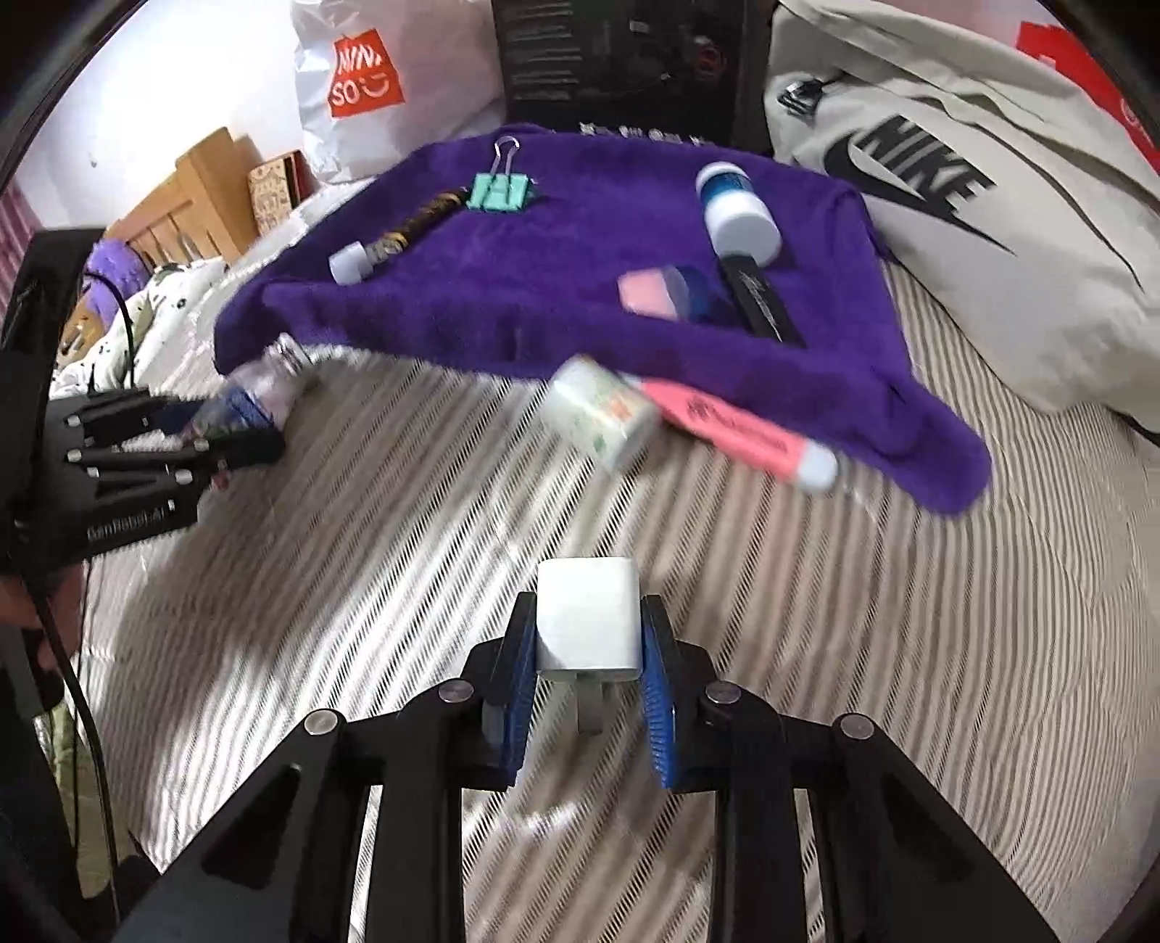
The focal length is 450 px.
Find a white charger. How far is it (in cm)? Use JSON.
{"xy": [586, 597], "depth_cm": 10.3}
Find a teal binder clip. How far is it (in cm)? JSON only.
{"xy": [505, 191], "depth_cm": 23.9}
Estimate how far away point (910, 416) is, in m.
0.121
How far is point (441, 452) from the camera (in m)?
0.166
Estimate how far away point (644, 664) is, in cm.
9.7
